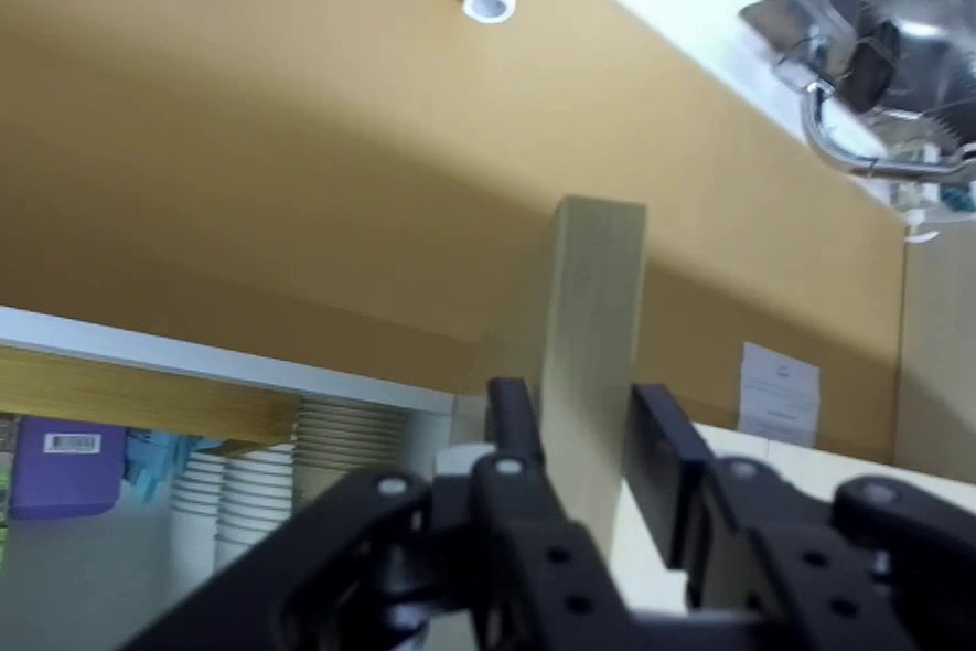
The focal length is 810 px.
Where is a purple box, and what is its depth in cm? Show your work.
Position in the image: (66, 472)
Edge pixels: (15, 467), (120, 477)
Apparent span = √((120 − 15)² + (477 − 467)²) = 105 px
Physical span ≈ 6.7 cm
Depth = focal length × physical span / apparent span = 810 × 6.7 / 105 = 51.7 cm
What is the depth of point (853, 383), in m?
1.734
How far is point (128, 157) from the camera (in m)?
0.712
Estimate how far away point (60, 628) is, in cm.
62.8
